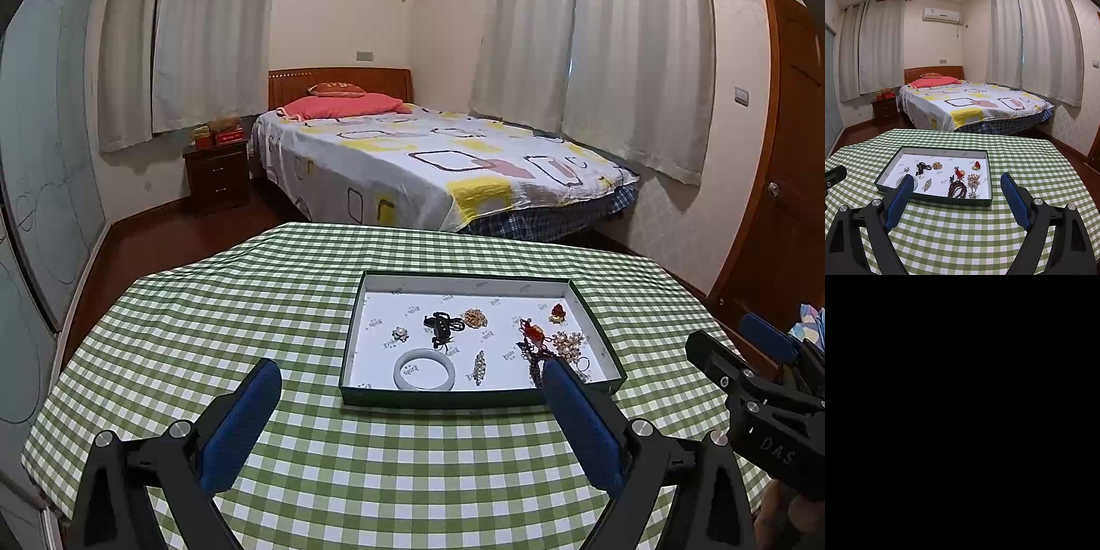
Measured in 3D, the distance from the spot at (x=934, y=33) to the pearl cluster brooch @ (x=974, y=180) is 3.05 meters.
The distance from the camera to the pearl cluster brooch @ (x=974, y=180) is 0.37 meters.
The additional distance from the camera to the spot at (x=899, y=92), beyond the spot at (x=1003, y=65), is 0.41 meters.
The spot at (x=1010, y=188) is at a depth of 0.09 meters.
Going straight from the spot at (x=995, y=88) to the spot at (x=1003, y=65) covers 0.48 meters.
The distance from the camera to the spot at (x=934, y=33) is 2.12 meters.
